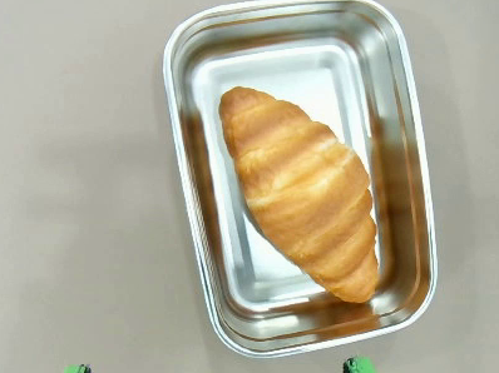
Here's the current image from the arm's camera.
(1) Which vertical line of a 3x3 composition grid lies closer to the shiny rectangular steel tin seen at (329, 55): left or right?
Solution: Right.
(2) Cropping away the half of the image with the part of the shiny rectangular steel tin seen at (329, 55), which half would be kept, right or left?
Solution: Left.
